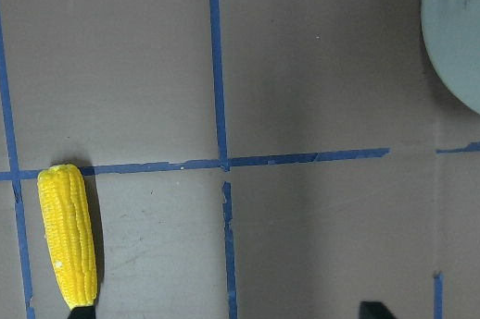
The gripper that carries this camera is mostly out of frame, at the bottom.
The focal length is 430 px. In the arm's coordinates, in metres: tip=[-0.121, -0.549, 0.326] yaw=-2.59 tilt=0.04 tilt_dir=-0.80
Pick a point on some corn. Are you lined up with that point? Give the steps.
Corn: pixel (61, 186)
Spot straight below the gripper: (206, 189)
Offset right in the image ≈ -0.156 m
Offset up in the image ≈ 0.012 m
Image right, in the arm's axes = (cos(yaw), sin(yaw)) = (cos(-2.59), sin(-2.59)) = (-0.852, -0.524)
Image up, in the arm's axes = (-sin(yaw), cos(yaw)) = (0.524, -0.852)
Move = offset right × image right + offset up × image up = -0.156 × (-0.852, -0.524) + 0.012 × (0.524, -0.852) = (0.139, 0.072) m
New position = tip + move = (-0.121, -0.549) + (0.139, 0.072) = (0.018, -0.477) m
Distance to move = √(0.139² + 0.072²) = 0.157 m
Lined up (within 0.02 m)? 0.157 ≥ 0.02, so no
